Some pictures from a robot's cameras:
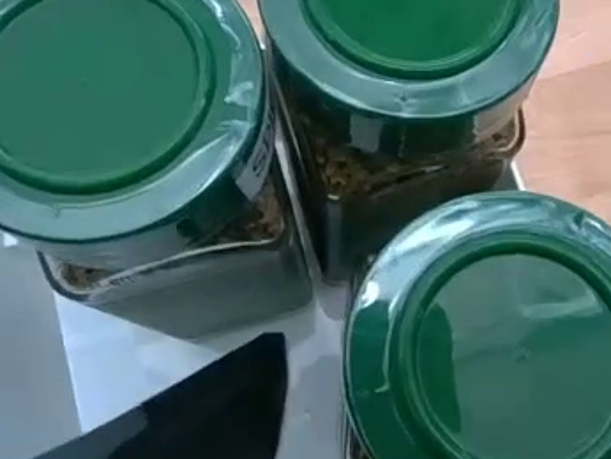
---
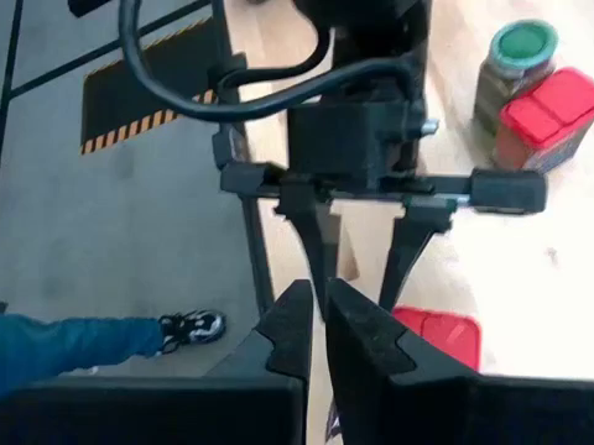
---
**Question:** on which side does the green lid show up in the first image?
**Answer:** Left

